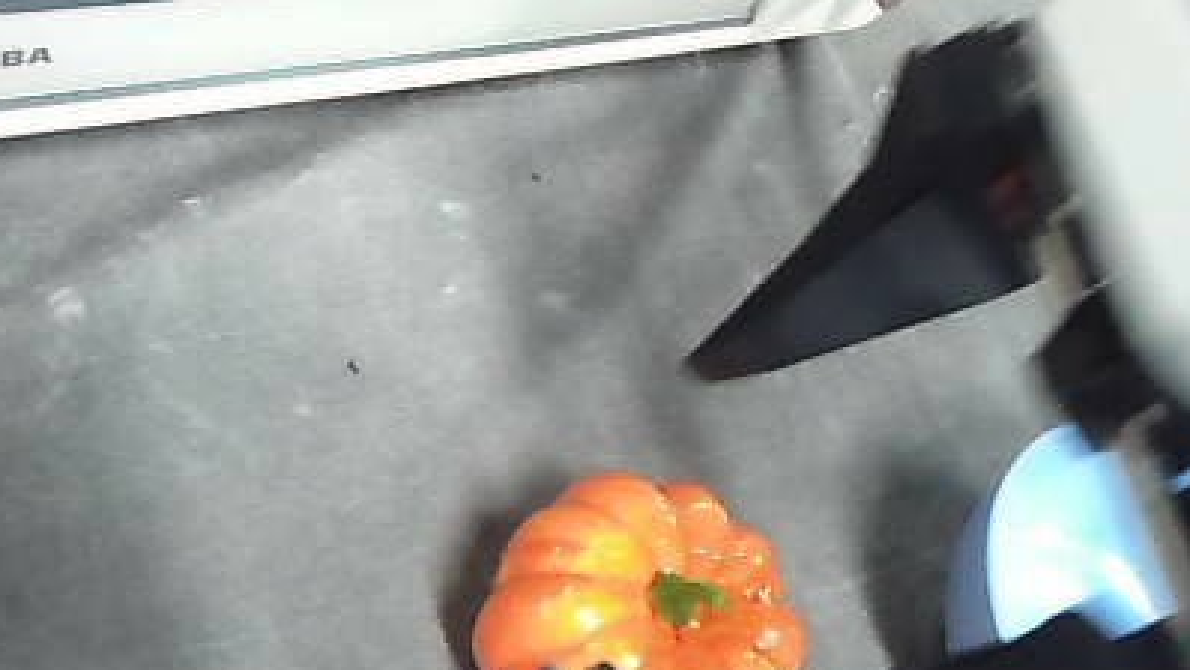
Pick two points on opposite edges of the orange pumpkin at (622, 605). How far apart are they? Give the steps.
Actual span ~ 8.1 cm
Edge pixels: (499, 567), (799, 661)
Span in the image = sqrt((799 - 499)**2 + (661 - 567)**2) = 314 px
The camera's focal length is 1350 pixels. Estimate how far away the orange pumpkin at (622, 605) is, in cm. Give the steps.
Depth = focal length * actual span / span in the image = 1350 * 8.1 / 314 = 34.8 cm
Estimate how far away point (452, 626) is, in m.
0.362
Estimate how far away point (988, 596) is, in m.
0.369
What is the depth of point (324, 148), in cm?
41.9
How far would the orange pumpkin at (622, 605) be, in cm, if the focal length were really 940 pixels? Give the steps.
Depth = focal length * actual span / span in the image = 940 * 8.1 / 314 = 24.2 cm
